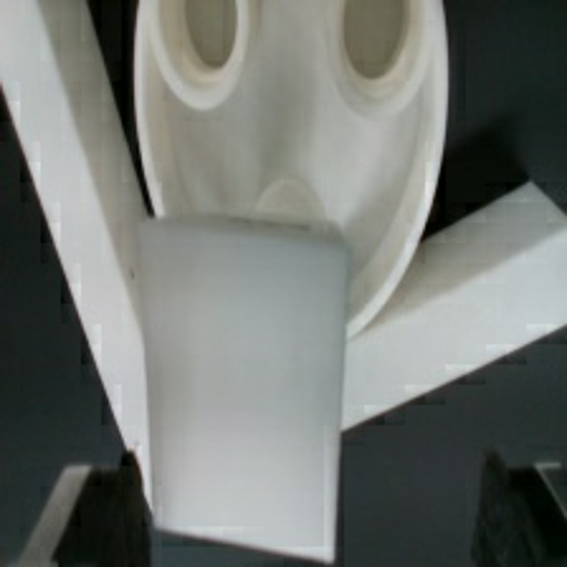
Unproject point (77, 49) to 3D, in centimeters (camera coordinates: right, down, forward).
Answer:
(-7.5, -4.6, 14.4)

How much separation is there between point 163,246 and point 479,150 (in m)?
0.14

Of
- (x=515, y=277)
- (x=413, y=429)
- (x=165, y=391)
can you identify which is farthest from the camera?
(x=413, y=429)

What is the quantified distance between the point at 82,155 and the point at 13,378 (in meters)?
0.10

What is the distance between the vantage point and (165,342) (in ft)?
0.23

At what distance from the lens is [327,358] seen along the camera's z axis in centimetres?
6.8

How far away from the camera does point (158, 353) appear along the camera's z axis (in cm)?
7.1

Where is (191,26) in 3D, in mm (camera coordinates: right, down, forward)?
(-35, -52, 147)

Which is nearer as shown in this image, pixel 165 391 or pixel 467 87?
pixel 165 391

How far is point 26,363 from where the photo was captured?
0.640ft

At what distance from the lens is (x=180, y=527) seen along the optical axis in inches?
3.09

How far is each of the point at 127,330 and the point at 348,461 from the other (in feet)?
0.35

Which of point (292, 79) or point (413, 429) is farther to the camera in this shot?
point (413, 429)

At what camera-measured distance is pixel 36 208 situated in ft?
0.58

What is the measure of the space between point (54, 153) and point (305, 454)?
0.11 meters

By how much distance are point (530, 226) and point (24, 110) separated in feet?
0.58

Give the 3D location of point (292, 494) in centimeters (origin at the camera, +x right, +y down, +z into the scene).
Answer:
(0.1, 2.3, 7.5)

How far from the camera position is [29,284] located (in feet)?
0.61

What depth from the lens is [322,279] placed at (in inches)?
2.58

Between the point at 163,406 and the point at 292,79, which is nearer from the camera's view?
the point at 163,406

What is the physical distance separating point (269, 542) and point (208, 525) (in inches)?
0.47

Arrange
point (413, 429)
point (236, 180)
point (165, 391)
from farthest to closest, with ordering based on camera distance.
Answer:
point (413, 429) → point (236, 180) → point (165, 391)

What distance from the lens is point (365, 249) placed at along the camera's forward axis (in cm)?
15.6
